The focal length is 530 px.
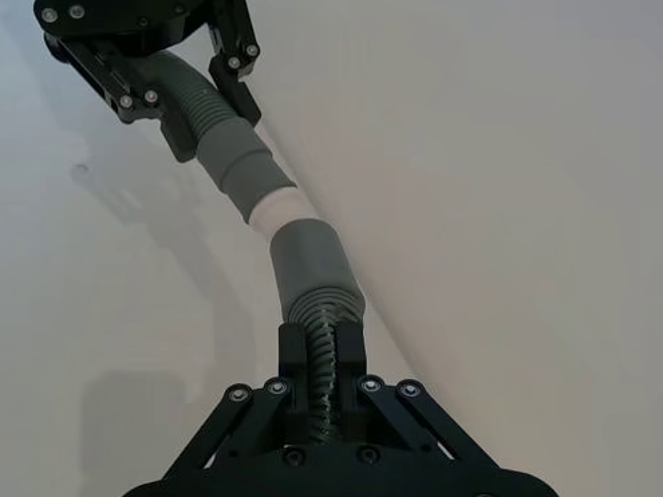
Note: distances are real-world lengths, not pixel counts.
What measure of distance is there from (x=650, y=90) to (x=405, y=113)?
170 millimetres

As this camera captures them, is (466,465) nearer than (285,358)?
Yes

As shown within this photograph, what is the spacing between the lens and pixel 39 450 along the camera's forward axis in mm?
227

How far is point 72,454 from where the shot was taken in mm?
231

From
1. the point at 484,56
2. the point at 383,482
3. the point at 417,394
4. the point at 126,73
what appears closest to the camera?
the point at 383,482

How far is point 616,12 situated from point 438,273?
8.14 inches

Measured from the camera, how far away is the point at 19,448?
0.225 metres

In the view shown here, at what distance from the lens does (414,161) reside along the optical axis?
0.433 meters

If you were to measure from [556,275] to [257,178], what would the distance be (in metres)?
0.245

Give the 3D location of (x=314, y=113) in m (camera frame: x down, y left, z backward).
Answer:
(-0.128, 0.017, -0.505)

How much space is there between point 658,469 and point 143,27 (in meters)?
0.376

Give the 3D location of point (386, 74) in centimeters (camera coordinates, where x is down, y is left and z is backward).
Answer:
(-14.7, -4.6, -45.4)

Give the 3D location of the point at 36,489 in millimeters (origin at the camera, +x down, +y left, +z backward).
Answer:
(106, 130, -218)

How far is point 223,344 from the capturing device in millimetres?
306

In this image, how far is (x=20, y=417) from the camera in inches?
9.16

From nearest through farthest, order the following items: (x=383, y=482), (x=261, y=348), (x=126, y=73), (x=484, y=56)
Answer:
(x=383, y=482) < (x=126, y=73) < (x=261, y=348) < (x=484, y=56)

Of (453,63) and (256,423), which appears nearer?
(256,423)

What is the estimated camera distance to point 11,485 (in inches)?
8.45

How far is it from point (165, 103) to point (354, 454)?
16.9cm

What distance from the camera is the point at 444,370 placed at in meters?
0.397

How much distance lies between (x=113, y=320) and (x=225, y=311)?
0.226ft

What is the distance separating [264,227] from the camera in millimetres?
196

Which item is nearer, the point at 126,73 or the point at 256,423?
the point at 256,423
